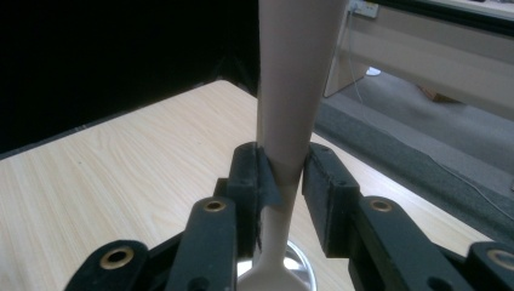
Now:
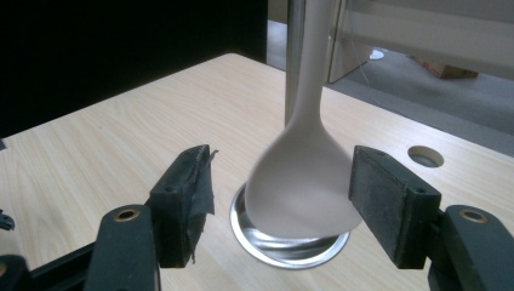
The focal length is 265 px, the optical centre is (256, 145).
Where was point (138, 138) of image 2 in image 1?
[117, 180]
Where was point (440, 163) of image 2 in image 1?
hidden
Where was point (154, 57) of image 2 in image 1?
[147, 66]
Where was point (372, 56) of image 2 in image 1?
[369, 72]
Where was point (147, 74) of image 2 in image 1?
[138, 83]
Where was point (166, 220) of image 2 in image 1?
on the gripper
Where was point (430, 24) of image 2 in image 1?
[427, 52]
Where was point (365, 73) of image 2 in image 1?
[359, 90]
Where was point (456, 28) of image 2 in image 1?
[450, 59]
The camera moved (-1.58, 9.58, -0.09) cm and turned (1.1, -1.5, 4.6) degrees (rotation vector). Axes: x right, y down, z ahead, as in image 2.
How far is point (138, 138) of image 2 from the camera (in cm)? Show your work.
Match in image 1: (117, 180)
Lens distortion: small
Corrected for the turn = (117, 180) rotated by (-1.1, 1.5, -4.6) degrees = (129, 195)
Disparity in y = 195 - 138 = 57 px
Pixels from centre = 195 - 145 = 50 px
Depth = (focal length × move down - pixels from centre × move ahead) / disparity = (265 × 9.58 - 50 × (-0.09)) / 57 = (2538.7 - (-4.5)) / 57 = 2543.2 / 57 = 44.6 cm
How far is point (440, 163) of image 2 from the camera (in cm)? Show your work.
Match in image 1: hidden, so can't triangulate
Estimated depth ≈ 38.6 cm
